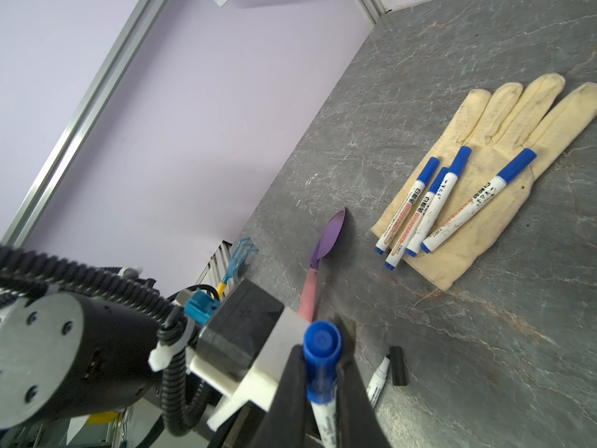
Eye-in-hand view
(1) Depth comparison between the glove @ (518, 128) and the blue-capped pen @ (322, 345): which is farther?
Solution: the glove
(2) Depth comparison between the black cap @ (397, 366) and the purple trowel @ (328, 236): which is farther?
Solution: the purple trowel
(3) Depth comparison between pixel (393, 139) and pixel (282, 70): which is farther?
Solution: pixel (282, 70)
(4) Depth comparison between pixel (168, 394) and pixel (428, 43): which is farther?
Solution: pixel (428, 43)
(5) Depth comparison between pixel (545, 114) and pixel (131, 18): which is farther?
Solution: pixel (131, 18)
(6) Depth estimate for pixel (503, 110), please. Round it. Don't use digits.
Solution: twenty-seven centimetres
